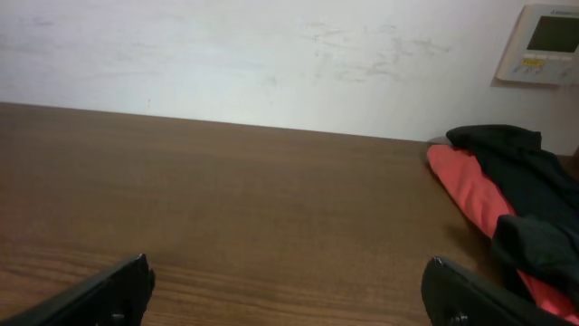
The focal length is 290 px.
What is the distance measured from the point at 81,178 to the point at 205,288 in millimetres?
281

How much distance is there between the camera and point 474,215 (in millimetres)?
391

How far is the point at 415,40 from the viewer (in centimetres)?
53.2

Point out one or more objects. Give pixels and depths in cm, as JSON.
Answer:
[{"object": "white wall", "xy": [270, 54], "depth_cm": 56.2}, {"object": "small panel", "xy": [540, 44], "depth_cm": 51.0}]

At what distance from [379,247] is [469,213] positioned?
0.16 metres

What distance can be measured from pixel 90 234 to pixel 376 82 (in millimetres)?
524

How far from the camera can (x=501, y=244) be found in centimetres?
30.7

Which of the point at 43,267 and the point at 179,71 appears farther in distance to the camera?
the point at 179,71

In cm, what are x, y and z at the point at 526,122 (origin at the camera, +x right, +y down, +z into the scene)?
(48.3, -7.9, 58.7)

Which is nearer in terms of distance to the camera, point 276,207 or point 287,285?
point 287,285

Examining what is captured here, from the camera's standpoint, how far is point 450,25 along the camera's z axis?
1.693ft

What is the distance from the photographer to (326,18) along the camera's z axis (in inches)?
20.69

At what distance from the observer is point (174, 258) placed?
0.31m

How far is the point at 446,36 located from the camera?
524 millimetres

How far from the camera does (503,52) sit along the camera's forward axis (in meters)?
0.53

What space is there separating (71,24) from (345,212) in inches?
24.34

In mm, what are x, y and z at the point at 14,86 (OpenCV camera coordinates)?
(-591, -164, 632)

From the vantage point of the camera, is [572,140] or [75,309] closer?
[75,309]
